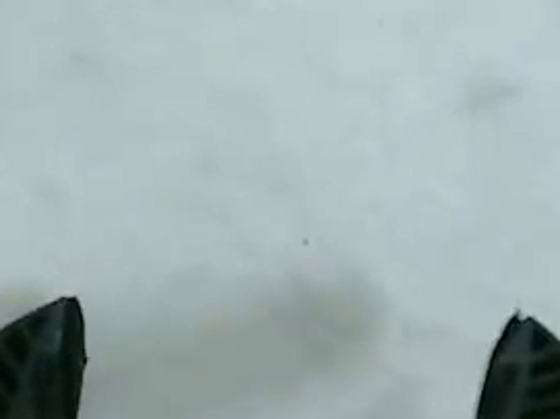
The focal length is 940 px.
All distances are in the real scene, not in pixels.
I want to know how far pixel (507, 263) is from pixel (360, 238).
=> 1.1 inches
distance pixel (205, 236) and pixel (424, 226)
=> 1.5 inches
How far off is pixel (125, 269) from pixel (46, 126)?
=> 1.0 inches
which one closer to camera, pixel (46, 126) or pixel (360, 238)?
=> pixel (46, 126)
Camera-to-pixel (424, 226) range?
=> 6.5 inches
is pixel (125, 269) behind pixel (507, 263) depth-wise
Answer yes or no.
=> no
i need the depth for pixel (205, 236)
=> 6.0 inches
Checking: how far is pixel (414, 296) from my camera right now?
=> 6.5 inches
